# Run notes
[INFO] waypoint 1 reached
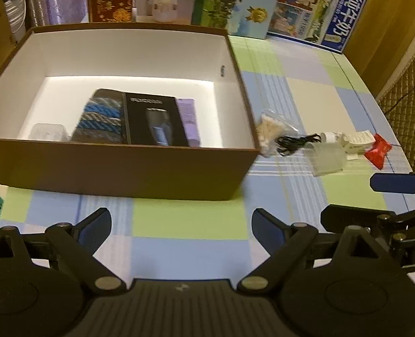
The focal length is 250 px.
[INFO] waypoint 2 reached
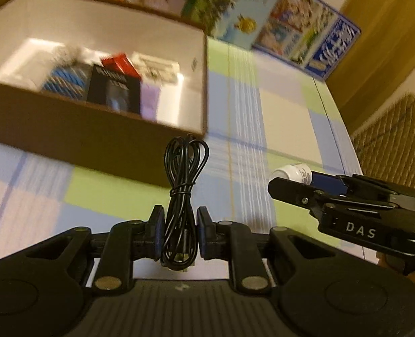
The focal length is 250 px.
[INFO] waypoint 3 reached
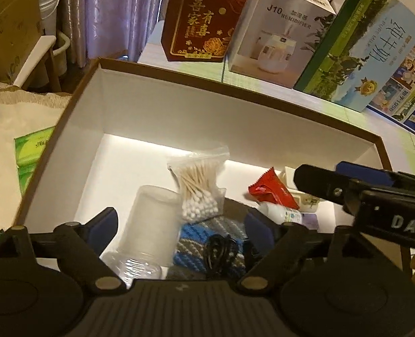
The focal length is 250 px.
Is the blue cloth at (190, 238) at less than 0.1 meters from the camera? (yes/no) No.
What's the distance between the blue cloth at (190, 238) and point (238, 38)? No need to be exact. 0.33 meters.
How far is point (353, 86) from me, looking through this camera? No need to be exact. 0.44 meters.
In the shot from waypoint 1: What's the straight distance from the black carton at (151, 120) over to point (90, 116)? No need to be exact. 0.10 meters.
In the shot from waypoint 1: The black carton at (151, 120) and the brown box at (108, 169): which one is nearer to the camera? The brown box.
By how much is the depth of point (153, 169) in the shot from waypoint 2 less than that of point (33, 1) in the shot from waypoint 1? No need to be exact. 0.69 meters.
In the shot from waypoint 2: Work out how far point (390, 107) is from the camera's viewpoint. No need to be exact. 0.84 meters.
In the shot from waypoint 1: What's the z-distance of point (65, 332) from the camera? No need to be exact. 0.04 meters.
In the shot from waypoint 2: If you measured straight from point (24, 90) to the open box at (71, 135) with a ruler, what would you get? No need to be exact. 0.07 meters.
